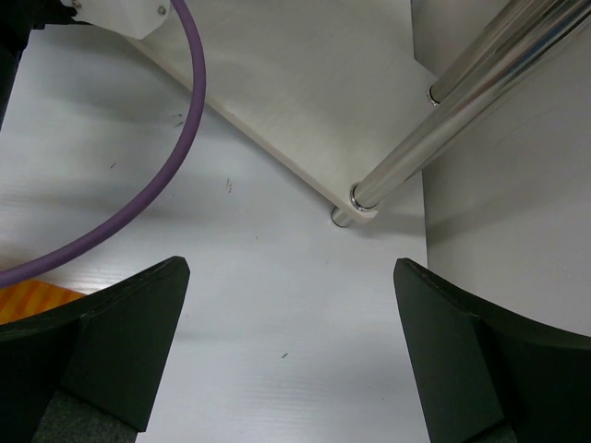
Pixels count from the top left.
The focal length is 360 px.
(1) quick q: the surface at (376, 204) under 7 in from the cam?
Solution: no
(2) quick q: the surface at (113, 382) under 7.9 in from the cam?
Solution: yes
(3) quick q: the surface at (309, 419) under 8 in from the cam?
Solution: no
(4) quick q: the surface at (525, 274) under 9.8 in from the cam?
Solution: no
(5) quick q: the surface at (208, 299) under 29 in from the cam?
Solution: yes
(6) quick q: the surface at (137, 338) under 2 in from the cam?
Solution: no
